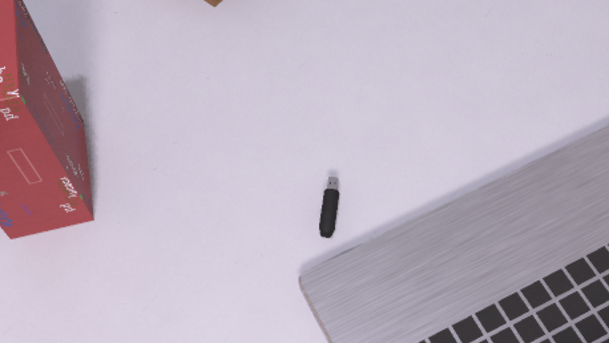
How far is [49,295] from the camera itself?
629mm

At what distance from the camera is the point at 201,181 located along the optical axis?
67.0 centimetres

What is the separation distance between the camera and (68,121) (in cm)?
63.9

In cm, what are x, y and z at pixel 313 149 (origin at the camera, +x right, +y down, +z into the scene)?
(0.7, -1.8, 67.9)

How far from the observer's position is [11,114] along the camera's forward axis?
521 mm

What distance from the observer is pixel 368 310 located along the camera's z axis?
598 millimetres

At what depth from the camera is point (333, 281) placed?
610mm

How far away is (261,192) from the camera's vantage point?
66.3 centimetres

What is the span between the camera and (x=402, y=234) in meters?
0.625

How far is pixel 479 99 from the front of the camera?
2.281 ft
